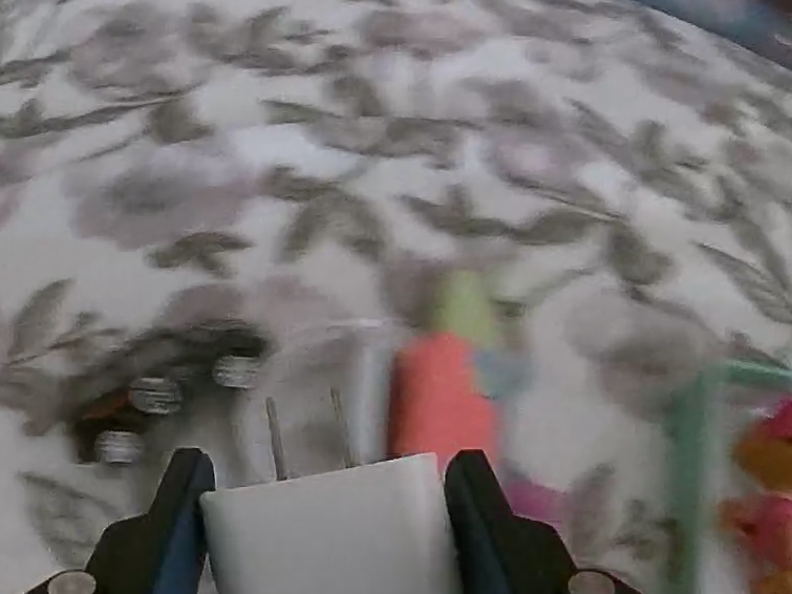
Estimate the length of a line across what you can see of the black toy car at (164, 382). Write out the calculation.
Actual size ≈ 6.5 cm
Endpoints: (74, 441), (250, 326)
Apparent size = √((250 − 74)² + (441 − 326)²) = 210 px
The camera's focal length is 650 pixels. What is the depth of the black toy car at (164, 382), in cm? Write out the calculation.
Distance = focal length × actual size / apparent size = 650 × 6.5 / 210 = 20.1 cm
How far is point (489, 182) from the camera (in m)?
0.27
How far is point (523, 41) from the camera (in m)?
0.32
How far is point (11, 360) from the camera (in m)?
0.22
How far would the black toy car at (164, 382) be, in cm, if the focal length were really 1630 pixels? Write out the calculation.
Distance = focal length × actual size / apparent size = 1630 × 6.5 / 210 = 50.5 cm
